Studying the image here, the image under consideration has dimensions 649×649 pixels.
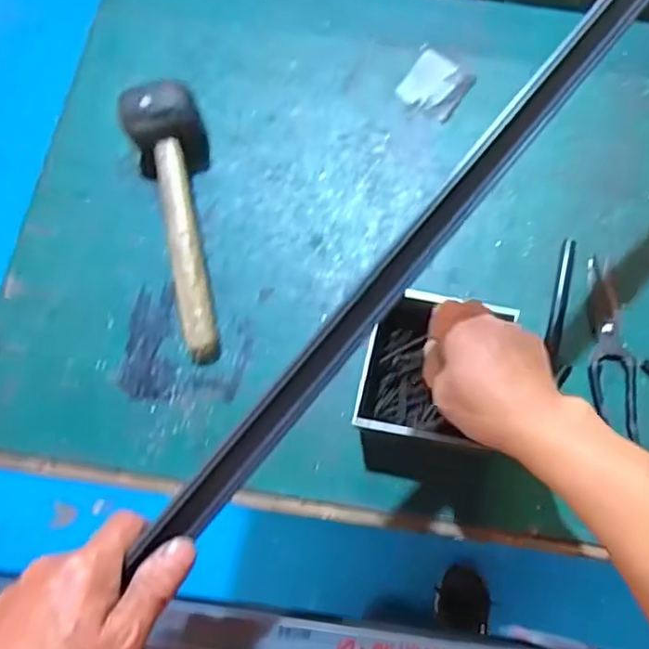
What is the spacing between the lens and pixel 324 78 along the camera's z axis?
0.731 m

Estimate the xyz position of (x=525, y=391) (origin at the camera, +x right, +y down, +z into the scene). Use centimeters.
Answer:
(13.4, 4.4, 42.6)

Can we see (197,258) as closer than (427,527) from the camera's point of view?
No

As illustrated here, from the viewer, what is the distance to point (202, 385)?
0.639m

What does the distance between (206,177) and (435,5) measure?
0.317 metres

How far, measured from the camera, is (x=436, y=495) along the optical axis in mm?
576

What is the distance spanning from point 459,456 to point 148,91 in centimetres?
43.6

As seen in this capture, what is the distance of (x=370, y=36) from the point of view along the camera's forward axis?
0.739 meters

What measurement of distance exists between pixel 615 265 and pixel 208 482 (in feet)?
1.388

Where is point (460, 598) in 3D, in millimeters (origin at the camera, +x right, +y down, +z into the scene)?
(254, 505, 1181)

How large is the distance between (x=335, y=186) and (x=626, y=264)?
294mm

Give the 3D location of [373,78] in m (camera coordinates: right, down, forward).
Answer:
(0.057, -0.257, 0.718)

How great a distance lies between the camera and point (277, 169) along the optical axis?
0.695 metres

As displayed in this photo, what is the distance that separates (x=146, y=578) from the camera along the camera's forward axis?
0.390 meters

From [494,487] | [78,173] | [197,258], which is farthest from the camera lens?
[78,173]

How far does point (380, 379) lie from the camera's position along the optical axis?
59.7cm

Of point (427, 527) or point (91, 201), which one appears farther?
point (91, 201)

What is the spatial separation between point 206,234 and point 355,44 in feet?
0.871

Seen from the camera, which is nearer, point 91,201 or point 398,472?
point 398,472

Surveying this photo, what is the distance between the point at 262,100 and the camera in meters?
0.730

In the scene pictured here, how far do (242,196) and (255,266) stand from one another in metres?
0.073

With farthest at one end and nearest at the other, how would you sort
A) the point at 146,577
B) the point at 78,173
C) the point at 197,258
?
the point at 78,173 → the point at 197,258 → the point at 146,577

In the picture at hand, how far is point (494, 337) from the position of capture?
0.451 m
